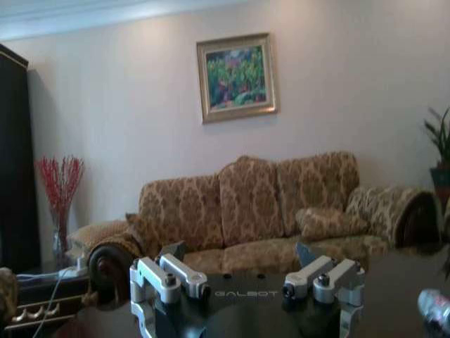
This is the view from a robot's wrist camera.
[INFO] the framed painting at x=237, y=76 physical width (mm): 793
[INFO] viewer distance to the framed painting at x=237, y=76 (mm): 2403
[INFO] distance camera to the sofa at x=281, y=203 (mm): 2016
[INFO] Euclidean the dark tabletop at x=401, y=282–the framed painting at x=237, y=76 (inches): 78.5
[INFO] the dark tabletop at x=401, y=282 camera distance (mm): 768
